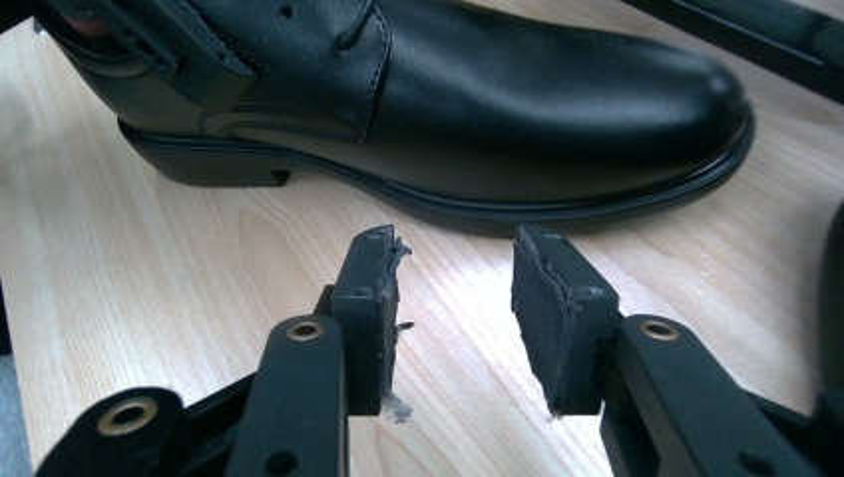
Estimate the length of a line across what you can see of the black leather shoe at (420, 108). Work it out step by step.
Physical span: about 25.8 cm
Edges: (63, 49), (740, 162)
Span in the image = sqrt((740 - 63)^2 + (162 - 49)^2) = 686 px
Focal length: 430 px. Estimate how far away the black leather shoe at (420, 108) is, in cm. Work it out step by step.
Distance = focal length * physical span / span in the image = 430 * 25.8 / 686 = 16.2 cm
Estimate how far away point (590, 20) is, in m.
0.23
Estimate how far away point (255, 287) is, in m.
0.20
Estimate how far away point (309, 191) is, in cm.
21.7
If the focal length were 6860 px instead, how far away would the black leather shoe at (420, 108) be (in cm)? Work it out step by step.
Distance = focal length * physical span / span in the image = 6860 * 25.8 / 686 = 258.0 cm
